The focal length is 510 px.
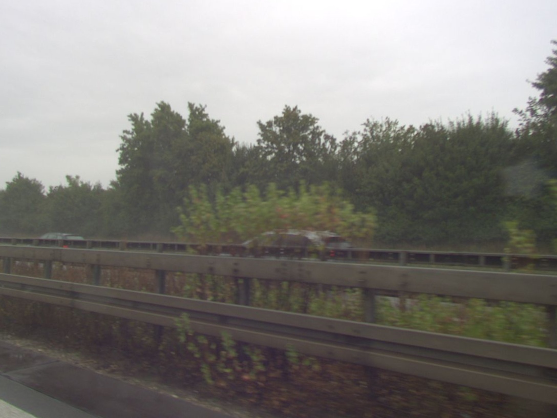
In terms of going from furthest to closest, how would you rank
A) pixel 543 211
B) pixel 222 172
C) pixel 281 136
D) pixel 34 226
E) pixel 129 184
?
1. pixel 34 226
2. pixel 129 184
3. pixel 222 172
4. pixel 281 136
5. pixel 543 211

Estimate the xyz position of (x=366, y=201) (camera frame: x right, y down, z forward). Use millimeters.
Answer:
(5335, -468, 31802)

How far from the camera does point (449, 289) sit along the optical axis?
3632 millimetres

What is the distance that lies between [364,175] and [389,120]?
563 cm

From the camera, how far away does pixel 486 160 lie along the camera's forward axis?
27715 mm

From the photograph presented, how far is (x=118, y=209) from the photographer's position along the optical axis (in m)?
47.6

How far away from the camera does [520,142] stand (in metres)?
28.1

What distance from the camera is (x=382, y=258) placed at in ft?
95.8

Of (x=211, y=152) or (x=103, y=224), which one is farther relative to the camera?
(x=103, y=224)

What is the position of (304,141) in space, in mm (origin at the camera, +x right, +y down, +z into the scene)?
(1814, -4638, 36482)

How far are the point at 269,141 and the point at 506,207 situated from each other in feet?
49.4

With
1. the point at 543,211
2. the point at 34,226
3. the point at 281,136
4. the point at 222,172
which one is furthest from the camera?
the point at 34,226

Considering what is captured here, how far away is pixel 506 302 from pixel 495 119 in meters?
27.4

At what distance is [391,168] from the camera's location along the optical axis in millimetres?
30764

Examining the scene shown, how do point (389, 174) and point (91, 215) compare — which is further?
point (91, 215)

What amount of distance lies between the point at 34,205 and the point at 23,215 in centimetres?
206

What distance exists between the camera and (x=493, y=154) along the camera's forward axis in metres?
27.7

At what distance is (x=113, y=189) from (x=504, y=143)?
37722mm

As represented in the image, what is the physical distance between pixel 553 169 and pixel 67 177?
50.1 m

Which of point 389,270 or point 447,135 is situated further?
point 447,135

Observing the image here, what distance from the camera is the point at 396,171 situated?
31.2 meters

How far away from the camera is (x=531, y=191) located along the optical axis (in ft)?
88.6

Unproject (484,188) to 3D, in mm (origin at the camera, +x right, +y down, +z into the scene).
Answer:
(10874, -1039, 28210)
